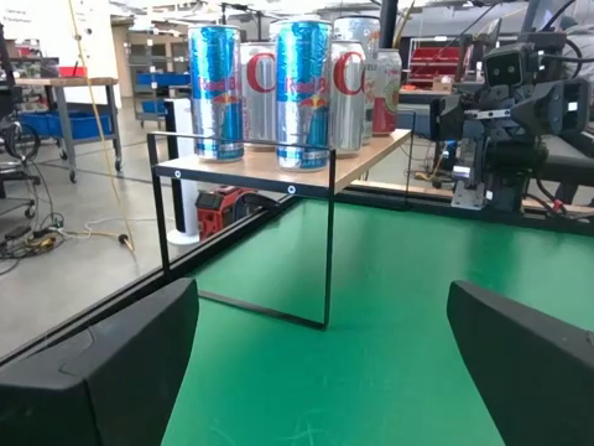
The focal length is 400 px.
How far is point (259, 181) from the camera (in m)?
0.374
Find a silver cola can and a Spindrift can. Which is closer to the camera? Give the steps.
Silver cola can: at (347, 99), depth: about 42.7 cm
Spindrift can: at (390, 66), depth: about 55.7 cm
Compare the depths: 42.7 < 55.7
Closer to the camera: silver cola can
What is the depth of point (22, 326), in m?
1.814
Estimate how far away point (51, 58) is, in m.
3.504
